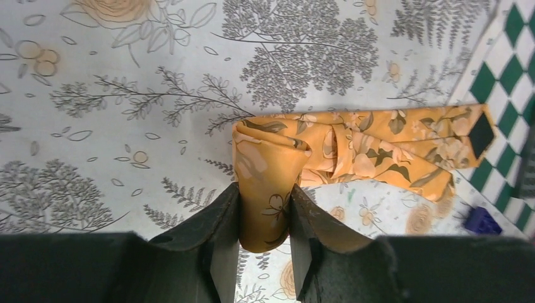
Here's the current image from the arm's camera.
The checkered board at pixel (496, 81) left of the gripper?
no

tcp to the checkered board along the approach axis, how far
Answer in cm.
Estimated 17.3 centimetres.

